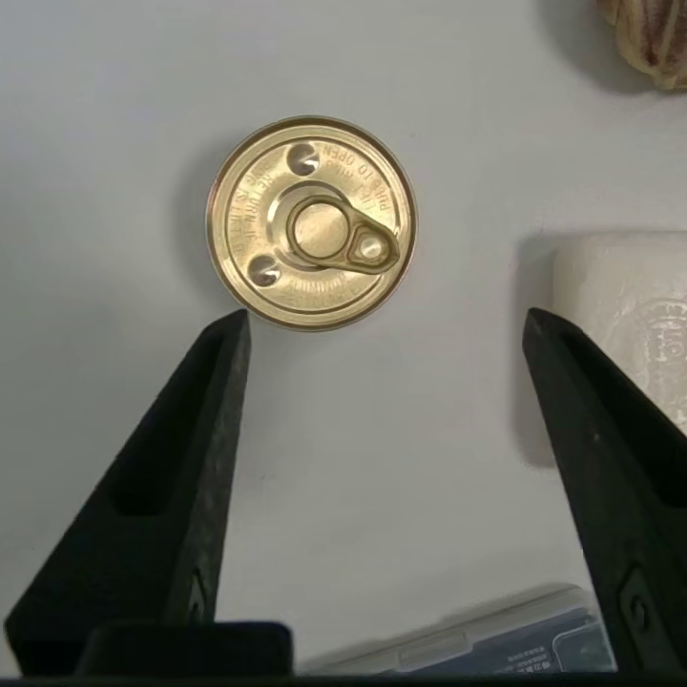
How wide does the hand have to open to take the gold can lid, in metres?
Roughly 0.065 meters.
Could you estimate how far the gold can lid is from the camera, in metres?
Roughly 0.193 meters.
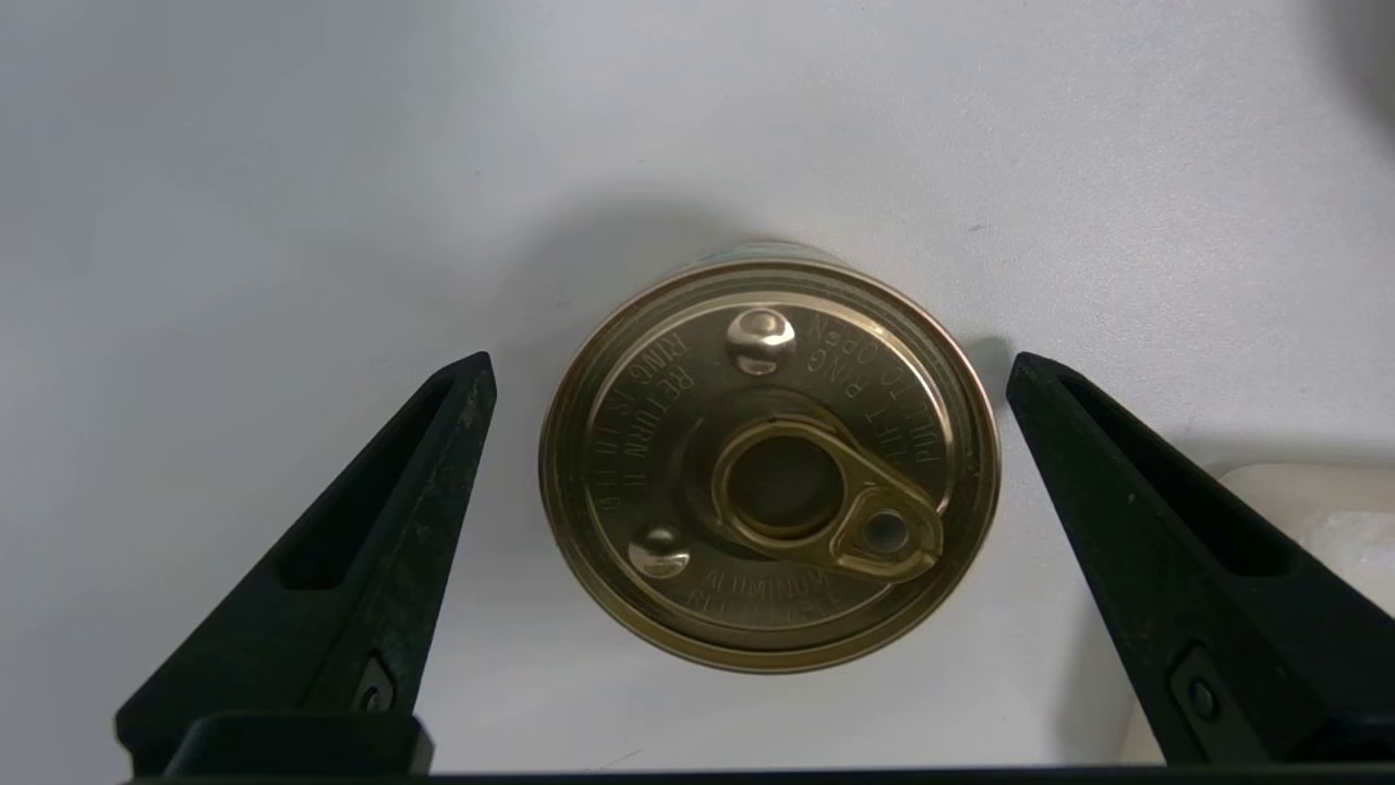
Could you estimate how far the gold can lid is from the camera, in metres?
Roughly 0.105 meters.
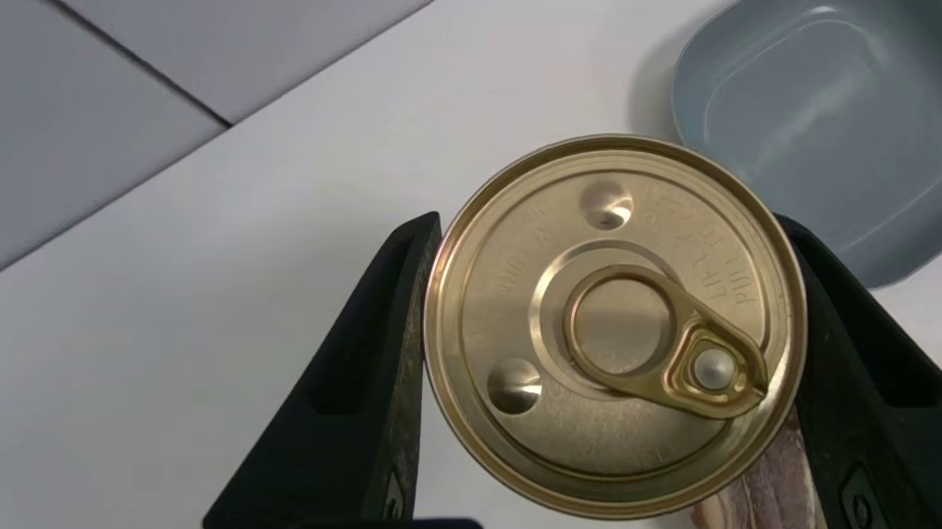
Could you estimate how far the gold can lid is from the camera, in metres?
Roughly 0.100 meters.
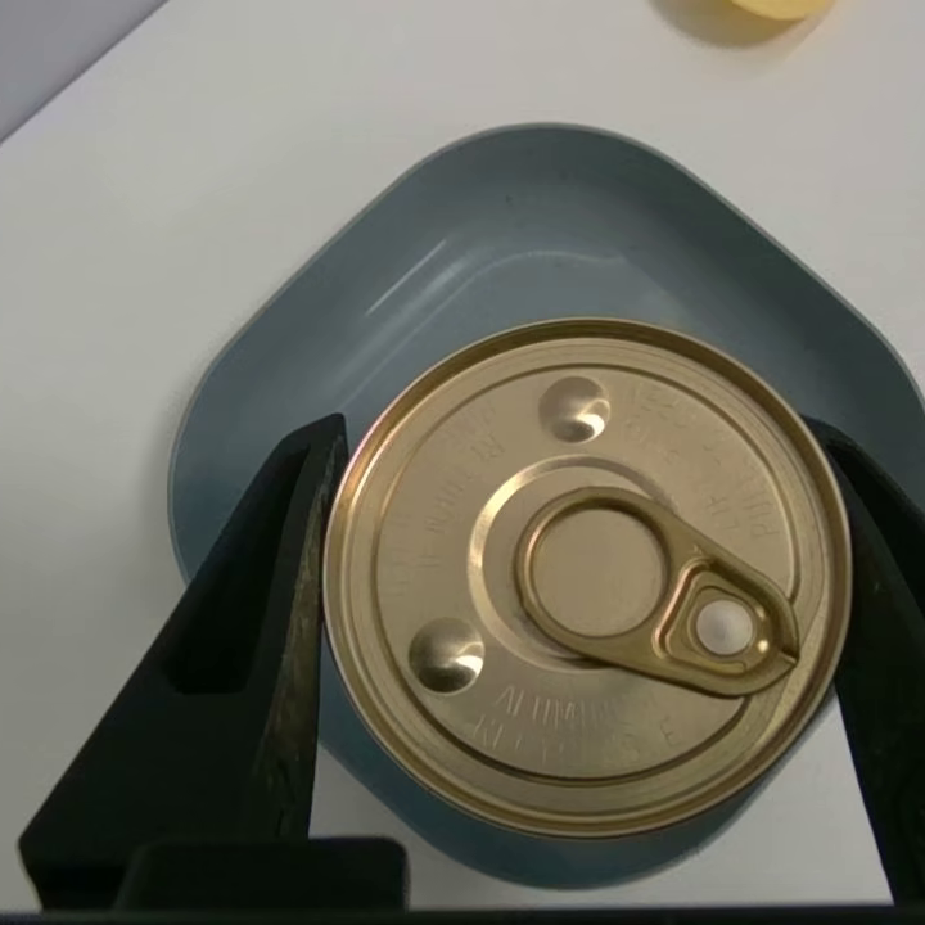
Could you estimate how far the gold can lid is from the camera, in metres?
Roughly 0.099 meters.
